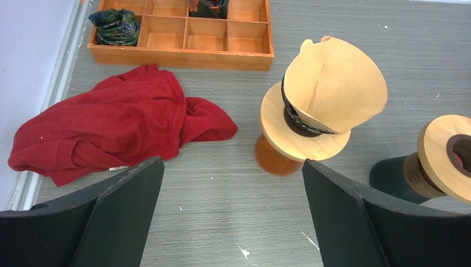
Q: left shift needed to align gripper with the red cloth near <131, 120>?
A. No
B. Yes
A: B
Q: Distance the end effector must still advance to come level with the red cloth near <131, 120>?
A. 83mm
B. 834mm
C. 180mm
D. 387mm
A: C
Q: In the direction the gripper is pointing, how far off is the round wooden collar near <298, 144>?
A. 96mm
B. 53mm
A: A
